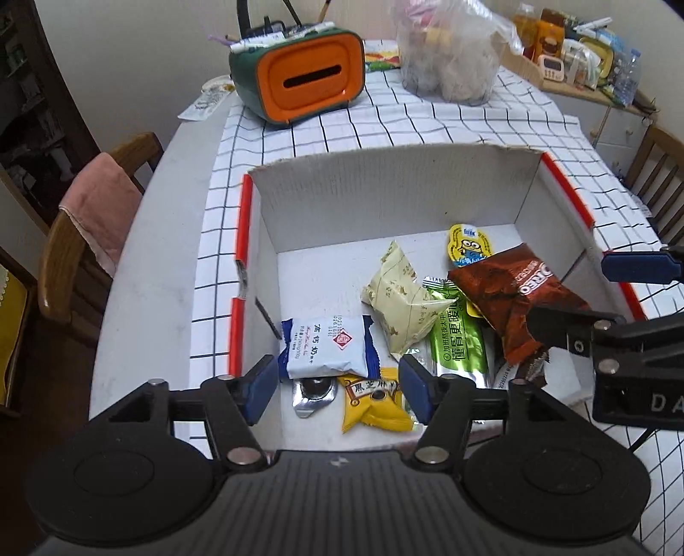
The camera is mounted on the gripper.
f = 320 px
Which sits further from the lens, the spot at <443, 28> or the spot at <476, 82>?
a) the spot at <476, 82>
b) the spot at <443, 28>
a
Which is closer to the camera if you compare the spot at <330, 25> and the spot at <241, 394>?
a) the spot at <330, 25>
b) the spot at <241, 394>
b
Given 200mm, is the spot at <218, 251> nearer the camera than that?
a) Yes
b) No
b
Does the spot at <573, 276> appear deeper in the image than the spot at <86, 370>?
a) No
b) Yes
a
